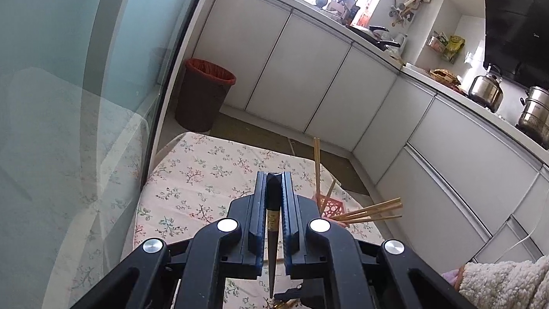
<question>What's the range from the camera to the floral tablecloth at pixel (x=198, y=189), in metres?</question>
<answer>around 0.473 metres</answer>
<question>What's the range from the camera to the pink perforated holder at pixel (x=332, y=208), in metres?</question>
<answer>around 0.483 metres</answer>
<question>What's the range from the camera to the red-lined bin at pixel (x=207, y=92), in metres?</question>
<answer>around 1.048 metres</answer>
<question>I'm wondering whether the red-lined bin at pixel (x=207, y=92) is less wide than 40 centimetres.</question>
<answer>yes</answer>
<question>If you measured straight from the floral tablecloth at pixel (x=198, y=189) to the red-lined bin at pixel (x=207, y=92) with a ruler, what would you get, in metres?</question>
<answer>around 0.653 metres</answer>
